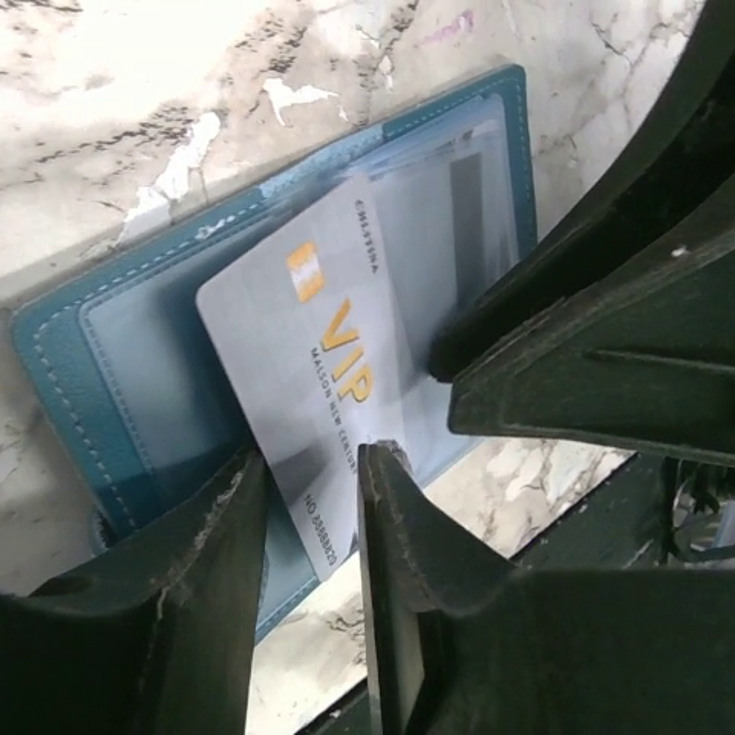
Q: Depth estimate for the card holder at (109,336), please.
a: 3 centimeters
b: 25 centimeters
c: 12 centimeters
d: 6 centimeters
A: c
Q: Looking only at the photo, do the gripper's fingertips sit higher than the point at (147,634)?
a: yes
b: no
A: a
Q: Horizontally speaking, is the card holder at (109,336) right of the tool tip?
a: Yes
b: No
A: b
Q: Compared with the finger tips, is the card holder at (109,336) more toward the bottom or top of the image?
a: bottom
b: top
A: b
